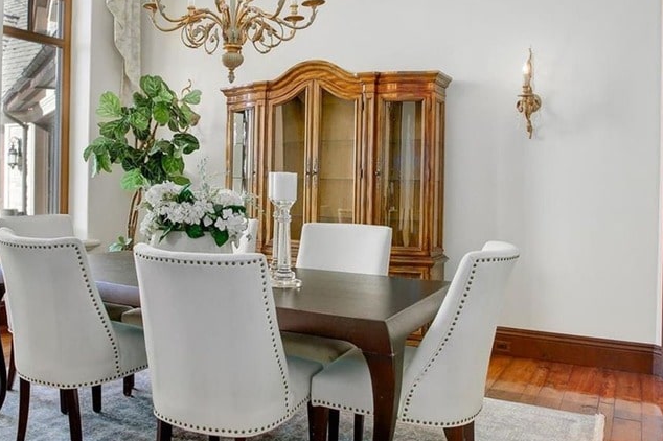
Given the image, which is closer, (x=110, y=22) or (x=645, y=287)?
(x=645, y=287)

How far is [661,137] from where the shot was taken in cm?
359

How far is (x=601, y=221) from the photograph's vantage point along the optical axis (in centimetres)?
376

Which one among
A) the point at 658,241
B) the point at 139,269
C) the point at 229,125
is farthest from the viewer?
the point at 229,125

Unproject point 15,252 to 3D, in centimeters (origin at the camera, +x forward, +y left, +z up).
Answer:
(210, 113, -11)

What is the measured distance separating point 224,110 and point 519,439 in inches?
126

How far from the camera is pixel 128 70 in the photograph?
16.3 feet

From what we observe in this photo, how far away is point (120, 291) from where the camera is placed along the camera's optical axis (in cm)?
229

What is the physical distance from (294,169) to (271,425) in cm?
246

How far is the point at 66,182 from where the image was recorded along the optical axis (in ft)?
15.9

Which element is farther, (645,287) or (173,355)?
(645,287)

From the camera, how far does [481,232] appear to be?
4.03m

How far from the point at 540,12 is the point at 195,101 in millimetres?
2231

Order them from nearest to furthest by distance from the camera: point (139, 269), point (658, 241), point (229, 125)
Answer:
point (139, 269), point (658, 241), point (229, 125)

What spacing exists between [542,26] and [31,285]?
3222mm

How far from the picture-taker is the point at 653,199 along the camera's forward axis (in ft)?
11.9

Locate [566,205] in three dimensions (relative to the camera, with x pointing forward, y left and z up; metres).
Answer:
(3.83, -1.39, 0.10)

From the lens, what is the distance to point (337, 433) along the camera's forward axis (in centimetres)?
254

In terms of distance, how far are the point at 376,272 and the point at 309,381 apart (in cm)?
91

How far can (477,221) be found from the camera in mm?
4036

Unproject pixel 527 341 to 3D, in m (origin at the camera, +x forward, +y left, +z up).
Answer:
(3.96, -1.18, -0.73)

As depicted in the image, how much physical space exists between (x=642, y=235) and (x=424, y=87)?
149cm

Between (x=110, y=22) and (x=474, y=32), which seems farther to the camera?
(x=110, y=22)
